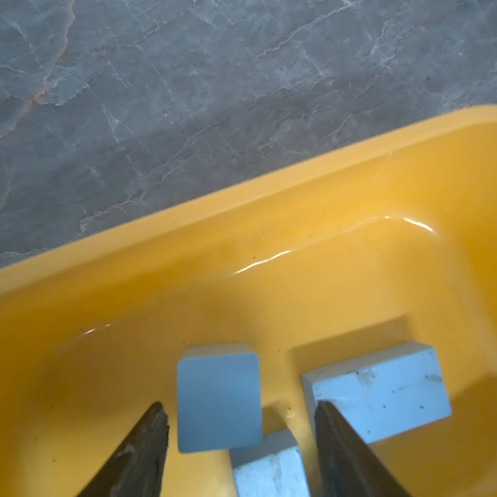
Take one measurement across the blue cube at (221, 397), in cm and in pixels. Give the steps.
True span ≈ 3.0 cm
Edge pixels: (177, 400), (261, 396)
Span in pixels = √((261 - 177)² + (400 - 396)²) = 84 px
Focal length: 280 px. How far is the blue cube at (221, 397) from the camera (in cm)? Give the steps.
Depth = focal length · true span / span in pixels = 280 · 3.0 / 84 = 10.0 cm
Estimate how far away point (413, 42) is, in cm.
17.1
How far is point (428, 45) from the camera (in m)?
0.172
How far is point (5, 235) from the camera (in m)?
0.130
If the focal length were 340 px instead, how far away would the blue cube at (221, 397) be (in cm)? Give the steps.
Depth = focal length · true span / span in pixels = 340 · 3.0 / 84 = 12.1 cm
